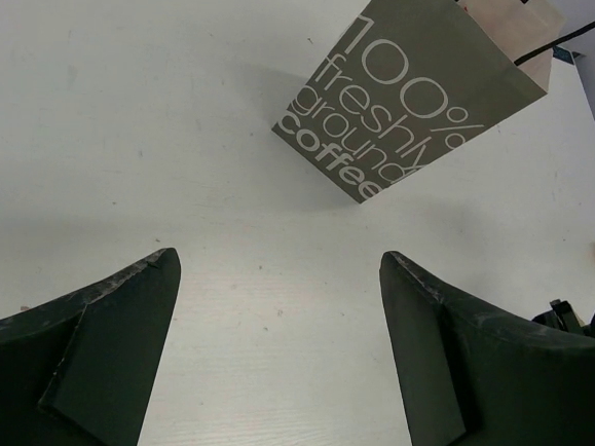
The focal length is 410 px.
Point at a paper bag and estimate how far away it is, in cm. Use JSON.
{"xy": [413, 97], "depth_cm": 30.6}
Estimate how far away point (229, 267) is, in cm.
36.2
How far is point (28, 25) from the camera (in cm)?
35.4
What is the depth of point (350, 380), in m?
0.376
